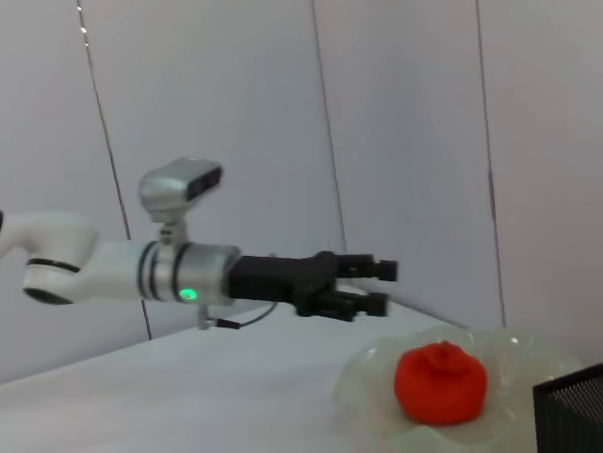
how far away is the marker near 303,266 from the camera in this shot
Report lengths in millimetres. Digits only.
Not in frame.

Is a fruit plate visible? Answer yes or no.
Yes.

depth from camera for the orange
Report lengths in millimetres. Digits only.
510

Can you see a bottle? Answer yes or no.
No.

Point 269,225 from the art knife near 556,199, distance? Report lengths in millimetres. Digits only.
Can't see any art knife.

